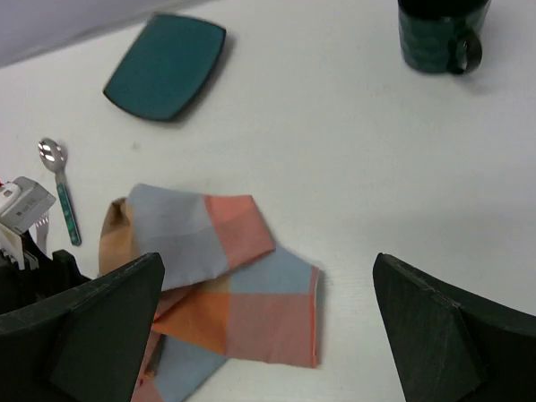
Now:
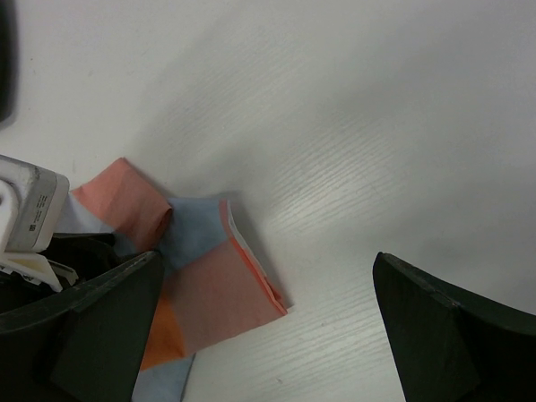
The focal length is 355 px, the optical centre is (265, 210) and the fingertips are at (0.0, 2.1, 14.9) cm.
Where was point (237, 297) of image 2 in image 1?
[287, 336]
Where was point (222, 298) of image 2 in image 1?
[276, 331]
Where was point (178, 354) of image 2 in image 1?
[221, 350]
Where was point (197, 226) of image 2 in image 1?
[287, 273]
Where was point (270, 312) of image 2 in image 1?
[305, 359]
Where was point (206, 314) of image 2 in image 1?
[257, 335]
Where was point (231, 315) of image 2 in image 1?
[276, 346]
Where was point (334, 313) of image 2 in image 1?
[354, 384]
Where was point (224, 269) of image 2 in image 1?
[290, 312]
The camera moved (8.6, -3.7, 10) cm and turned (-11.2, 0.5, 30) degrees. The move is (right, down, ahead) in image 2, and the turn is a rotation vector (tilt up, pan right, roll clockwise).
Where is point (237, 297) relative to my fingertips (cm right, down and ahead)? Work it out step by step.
Match in image 1: (287, 336)
Lens distortion: small
Without the rotation = (287, 336) rotated by (11.2, -0.5, -30) degrees = (323, 239)
Shift in x = 323 - 237 = 86 px
Pixels from centre = 323 - 265 = 58 px
Depth = (focal length * move right - pixels from centre * move ahead) / shift = (355 * 8.6 - 58 * 10) / 86 = (3053 - 580) / 86 = 2473 / 86 = 28.8 cm
Right of the camera = (x - centre x) * depth / focal length = (237 - 265) * 28.8 / 355 = -2.3 cm
Down from the camera = (y - centre y) * depth / focal length = (297 - 210) * 28.8 / 355 = 7.1 cm
From the fingertips = (right, down, depth) - fingertips = (-2.3, 7.1, 28.8) - (0.0, 2.1, 14.9) = (-2.3, 5.0, 13.9) cm
Between the fingers? no
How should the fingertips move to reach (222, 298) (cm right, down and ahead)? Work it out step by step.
Match in image 1: (276, 331)
Lens distortion: small
Without the rotation = (276, 331) rotated by (11.2, -0.5, -30) degrees = (312, 241)
Shift in x = 312 - 222 = 90 px
Pixels from centre = 312 - 265 = 47 px
Depth = (focal length * move right - pixels from centre * move ahead) / shift = (355 * 8.6 - 47 * 10) / 90 = (3053 - 470) / 90 = 2583 / 90 = 28.7 cm
Right of the camera = (x - centre x) * depth / focal length = (222 - 265) * 28.7 / 355 = -3.5 cm
Down from the camera = (y - centre y) * depth / focal length = (298 - 210) * 28.7 / 355 = 7.1 cm
From the fingertips = (right, down, depth) - fingertips = (-3.5, 7.1, 28.7) - (0.0, 2.1, 14.9) = (-3.5, 5.0, 13.8) cm
Between the fingers? no
